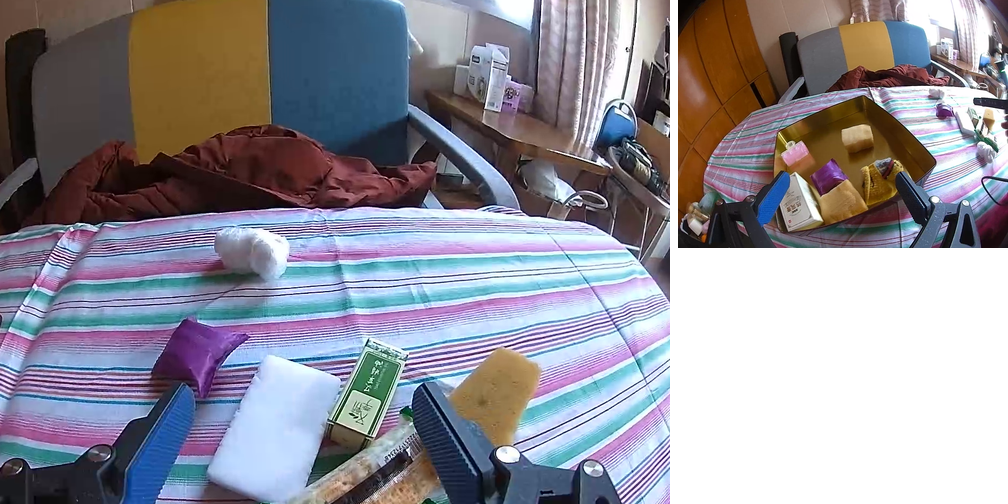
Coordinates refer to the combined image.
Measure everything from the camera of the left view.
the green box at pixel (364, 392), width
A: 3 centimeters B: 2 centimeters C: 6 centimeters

A

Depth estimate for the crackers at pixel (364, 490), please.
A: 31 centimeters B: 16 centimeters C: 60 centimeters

B

